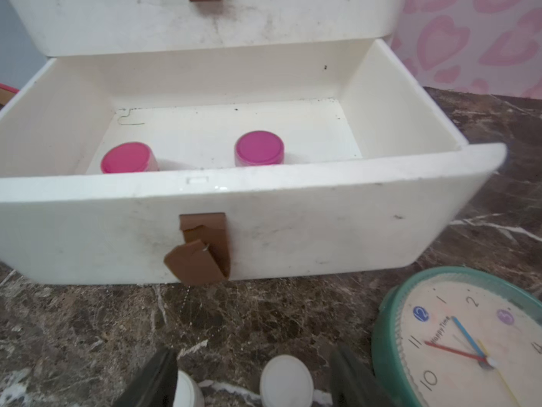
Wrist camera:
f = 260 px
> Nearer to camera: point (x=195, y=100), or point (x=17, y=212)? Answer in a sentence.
Point (x=17, y=212) is in front.
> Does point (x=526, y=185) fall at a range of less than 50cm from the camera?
yep
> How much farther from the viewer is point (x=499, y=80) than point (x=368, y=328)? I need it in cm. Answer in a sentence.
That's about 27.3cm.
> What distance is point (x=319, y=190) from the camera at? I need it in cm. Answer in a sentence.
It's 11.0cm away.
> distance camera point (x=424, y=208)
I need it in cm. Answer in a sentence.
I'd say 12.8cm.
